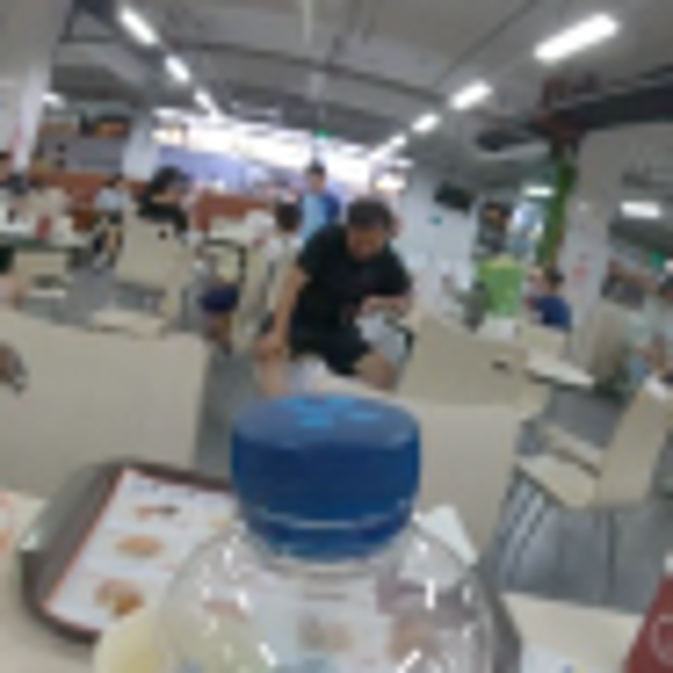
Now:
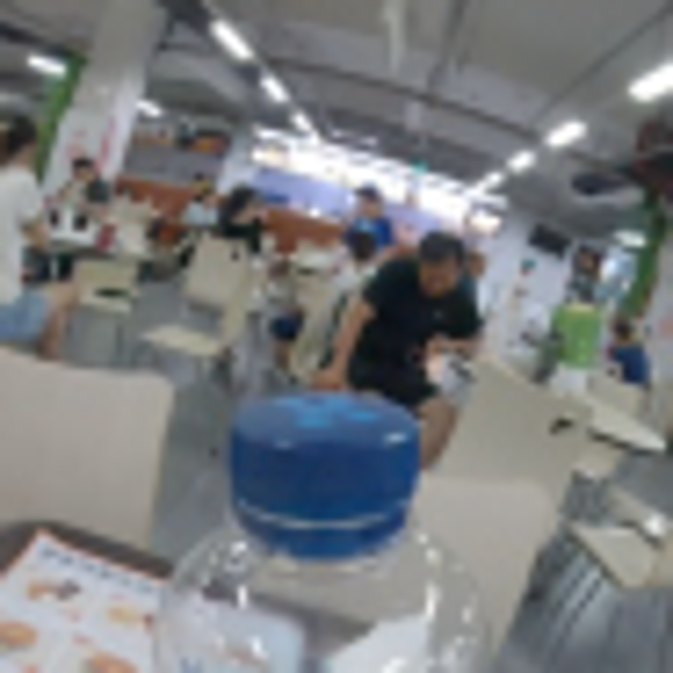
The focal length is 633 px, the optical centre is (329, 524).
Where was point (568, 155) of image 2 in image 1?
[472, 115]
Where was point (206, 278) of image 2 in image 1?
[136, 260]
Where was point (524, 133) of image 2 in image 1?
[427, 97]
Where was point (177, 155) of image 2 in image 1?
[80, 143]
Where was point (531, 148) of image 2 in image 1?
[436, 110]
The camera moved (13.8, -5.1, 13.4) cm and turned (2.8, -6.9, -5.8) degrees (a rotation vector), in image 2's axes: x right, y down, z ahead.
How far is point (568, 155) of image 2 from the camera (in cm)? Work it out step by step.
Match in image 1: (472, 115)
Lens distortion: too large to triangulate
Estimated depth: about 597.0 cm
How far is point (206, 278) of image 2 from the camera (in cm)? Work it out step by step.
Match in image 1: (136, 260)
Lens distortion: too large to triangulate
Estimated depth: about 326.8 cm
